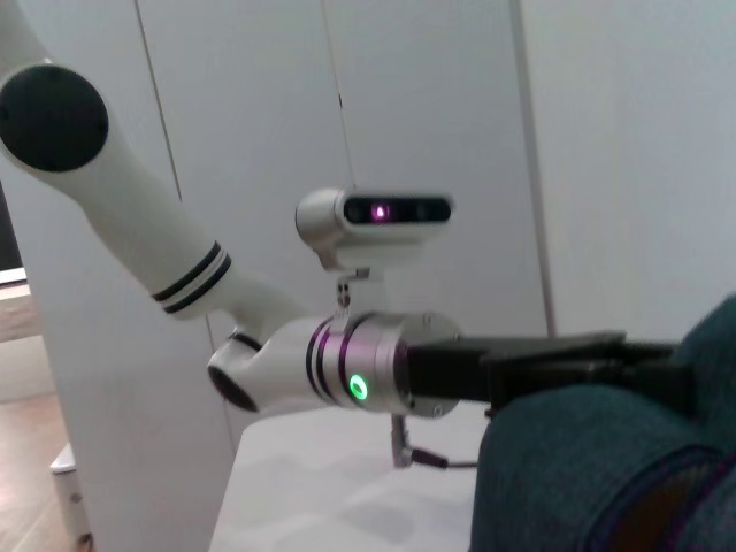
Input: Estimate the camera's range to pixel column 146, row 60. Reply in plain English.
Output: Depth: 4.6 feet.
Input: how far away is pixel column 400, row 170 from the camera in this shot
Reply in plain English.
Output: I'd say 4.6 feet.
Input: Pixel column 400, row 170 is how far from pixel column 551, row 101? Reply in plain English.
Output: Approximately 1.1 feet.
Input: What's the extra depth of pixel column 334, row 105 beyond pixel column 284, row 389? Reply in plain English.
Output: About 2.7 feet.
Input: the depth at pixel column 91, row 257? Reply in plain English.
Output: The camera is 4.6 feet from pixel column 91, row 257.
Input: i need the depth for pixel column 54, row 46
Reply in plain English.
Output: Depth: 4.6 feet.
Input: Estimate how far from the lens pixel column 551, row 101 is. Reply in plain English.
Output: 4.1 feet.
